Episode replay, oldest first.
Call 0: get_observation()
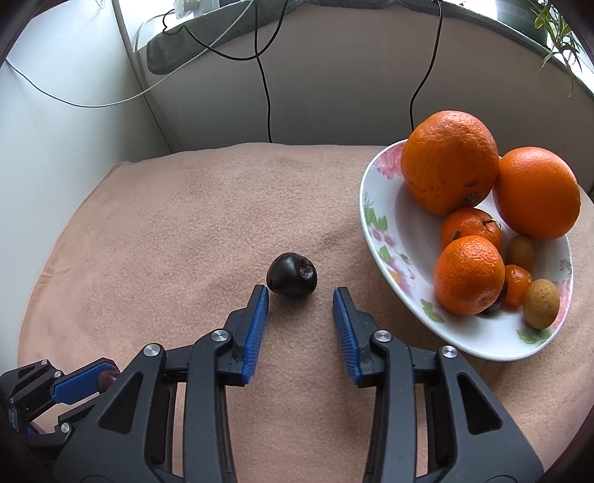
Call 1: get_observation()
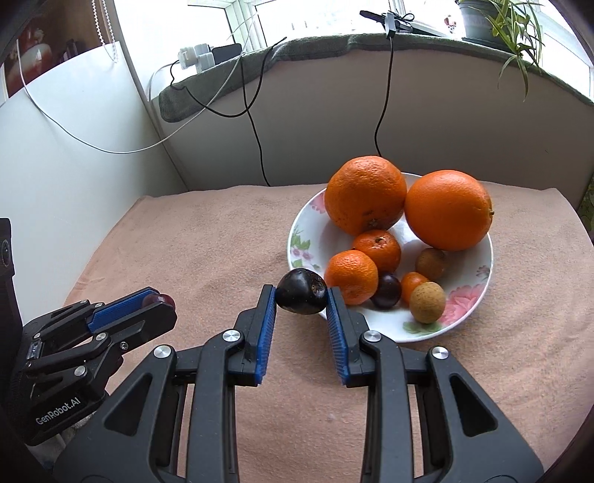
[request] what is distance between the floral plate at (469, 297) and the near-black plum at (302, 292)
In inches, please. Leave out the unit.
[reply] 4.7
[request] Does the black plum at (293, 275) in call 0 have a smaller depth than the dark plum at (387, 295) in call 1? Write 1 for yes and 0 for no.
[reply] 1
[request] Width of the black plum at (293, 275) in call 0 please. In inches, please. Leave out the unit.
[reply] 1.0
